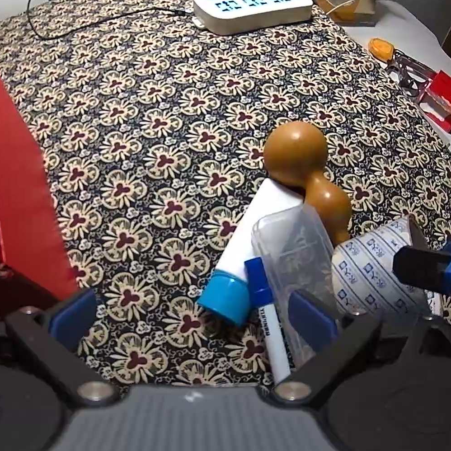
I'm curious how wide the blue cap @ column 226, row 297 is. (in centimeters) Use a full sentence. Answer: A grasp on the blue cap @ column 226, row 297 requires a jaw opening of about 3.5 cm.
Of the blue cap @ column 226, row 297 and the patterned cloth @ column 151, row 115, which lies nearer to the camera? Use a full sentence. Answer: Looking at the blue cap @ column 226, row 297 and the patterned cloth @ column 151, row 115, what sits nearer the lens is the blue cap.
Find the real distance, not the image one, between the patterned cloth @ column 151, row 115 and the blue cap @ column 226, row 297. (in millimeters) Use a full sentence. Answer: The patterned cloth @ column 151, row 115 and the blue cap @ column 226, row 297 are 200 mm apart.
